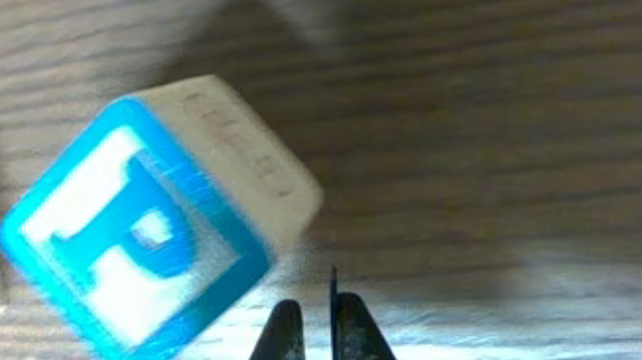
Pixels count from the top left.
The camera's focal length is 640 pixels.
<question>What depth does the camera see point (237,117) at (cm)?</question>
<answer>10.1 centimeters</answer>
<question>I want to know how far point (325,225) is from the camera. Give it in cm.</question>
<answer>10.9 centimeters</answer>
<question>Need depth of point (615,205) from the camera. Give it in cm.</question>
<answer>9.9 centimeters</answer>
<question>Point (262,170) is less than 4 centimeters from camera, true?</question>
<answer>no</answer>
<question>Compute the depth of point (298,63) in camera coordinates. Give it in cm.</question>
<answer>10.4 centimeters</answer>
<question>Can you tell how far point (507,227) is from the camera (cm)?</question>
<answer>10.3 centimeters</answer>
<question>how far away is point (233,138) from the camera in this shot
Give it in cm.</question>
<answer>9.5 centimeters</answer>
